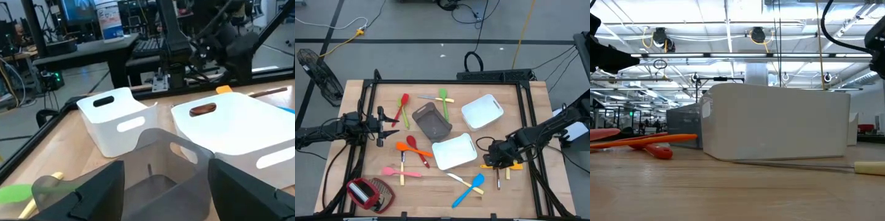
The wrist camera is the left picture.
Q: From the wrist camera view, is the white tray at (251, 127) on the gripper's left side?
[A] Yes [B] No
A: B
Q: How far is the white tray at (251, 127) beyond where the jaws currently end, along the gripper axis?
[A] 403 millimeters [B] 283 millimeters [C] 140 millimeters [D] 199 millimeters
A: B
